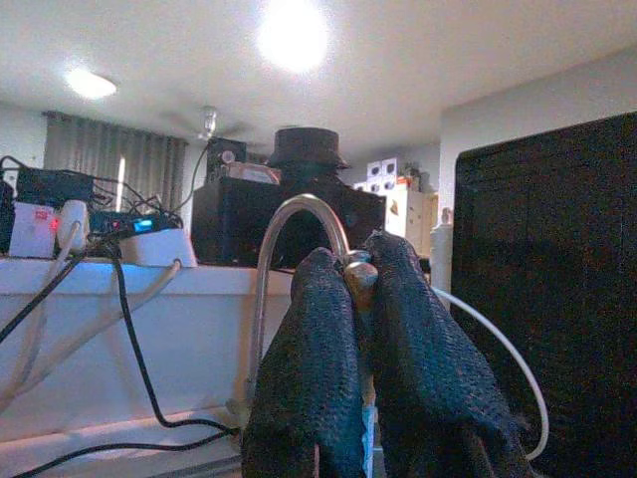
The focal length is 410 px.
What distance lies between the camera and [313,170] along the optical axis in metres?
0.786

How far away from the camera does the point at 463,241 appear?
632mm

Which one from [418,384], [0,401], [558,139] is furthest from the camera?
[558,139]

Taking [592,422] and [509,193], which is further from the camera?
[509,193]

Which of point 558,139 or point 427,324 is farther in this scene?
point 558,139

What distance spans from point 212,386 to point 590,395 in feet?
1.540

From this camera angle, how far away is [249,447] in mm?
60

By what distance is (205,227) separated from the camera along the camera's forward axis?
69.9 centimetres

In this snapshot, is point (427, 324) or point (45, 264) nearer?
point (427, 324)

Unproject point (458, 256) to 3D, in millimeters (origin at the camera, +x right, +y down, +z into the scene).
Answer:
(218, 23, 637)

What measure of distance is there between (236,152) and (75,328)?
1.399 ft

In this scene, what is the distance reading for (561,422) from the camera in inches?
19.60

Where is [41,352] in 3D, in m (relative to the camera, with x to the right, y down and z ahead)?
(-0.306, 0.120, 0.438)

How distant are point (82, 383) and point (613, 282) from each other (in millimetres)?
625

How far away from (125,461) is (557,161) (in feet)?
2.135

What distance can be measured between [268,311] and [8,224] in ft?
1.105

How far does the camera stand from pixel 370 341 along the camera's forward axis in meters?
0.081

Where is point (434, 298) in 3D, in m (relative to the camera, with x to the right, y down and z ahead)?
(0.021, 0.011, 0.075)

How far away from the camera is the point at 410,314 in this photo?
70 mm

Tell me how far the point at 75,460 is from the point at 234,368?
0.201m

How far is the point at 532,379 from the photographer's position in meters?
0.453

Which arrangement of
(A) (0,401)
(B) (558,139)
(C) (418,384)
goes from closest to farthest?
(C) (418,384) < (A) (0,401) < (B) (558,139)

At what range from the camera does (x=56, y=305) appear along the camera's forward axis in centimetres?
44.1
